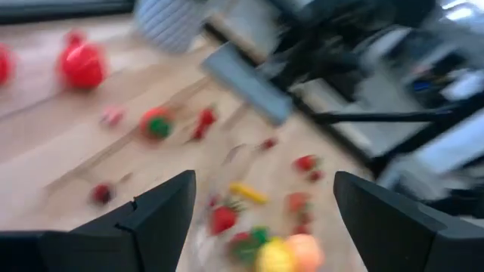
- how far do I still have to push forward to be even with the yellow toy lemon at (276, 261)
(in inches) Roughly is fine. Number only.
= 6
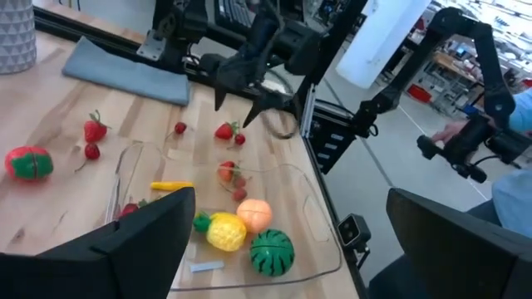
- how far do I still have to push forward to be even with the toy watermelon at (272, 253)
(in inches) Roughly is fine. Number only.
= 7
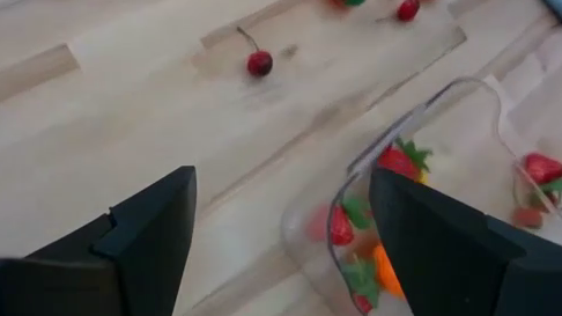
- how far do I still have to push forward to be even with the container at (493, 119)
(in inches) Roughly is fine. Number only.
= 11
